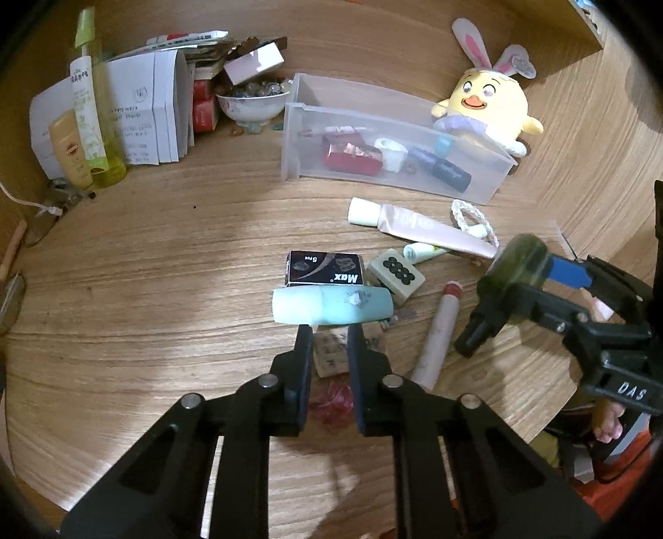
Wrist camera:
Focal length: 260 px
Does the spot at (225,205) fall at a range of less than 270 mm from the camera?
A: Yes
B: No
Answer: A
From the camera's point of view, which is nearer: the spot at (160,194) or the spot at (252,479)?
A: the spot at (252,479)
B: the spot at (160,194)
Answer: A
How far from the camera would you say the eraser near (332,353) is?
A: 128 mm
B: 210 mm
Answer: A
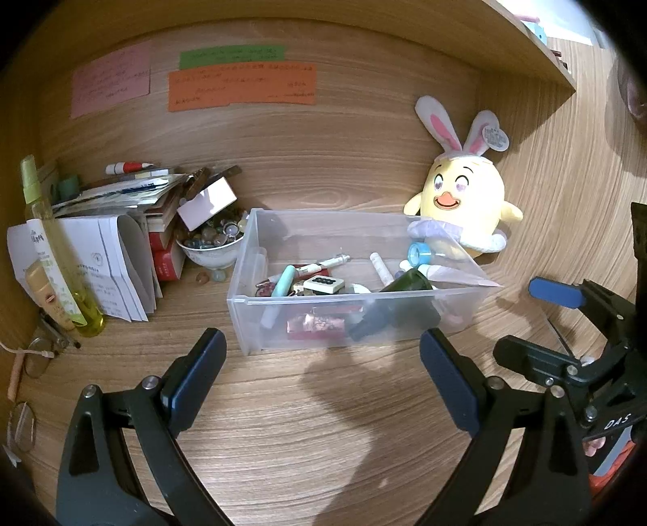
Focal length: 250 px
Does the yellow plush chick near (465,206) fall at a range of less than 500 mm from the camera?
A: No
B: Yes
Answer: B
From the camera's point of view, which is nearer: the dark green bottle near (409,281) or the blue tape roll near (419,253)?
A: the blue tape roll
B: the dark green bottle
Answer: B
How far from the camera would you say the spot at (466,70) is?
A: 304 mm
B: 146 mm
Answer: A
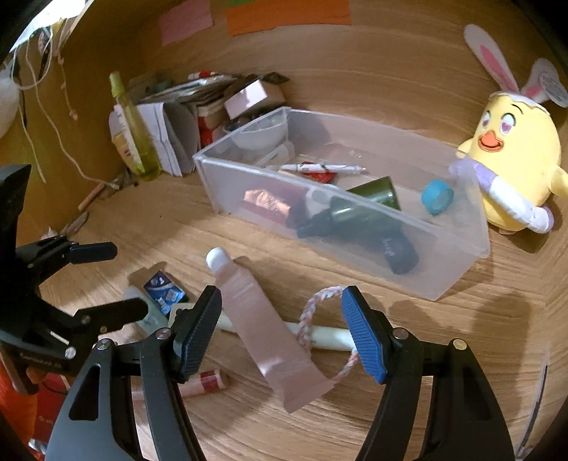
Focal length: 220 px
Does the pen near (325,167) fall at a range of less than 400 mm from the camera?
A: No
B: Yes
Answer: B
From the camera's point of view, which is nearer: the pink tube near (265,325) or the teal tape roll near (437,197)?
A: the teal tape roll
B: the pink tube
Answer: B
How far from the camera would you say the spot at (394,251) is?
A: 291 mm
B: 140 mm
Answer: B
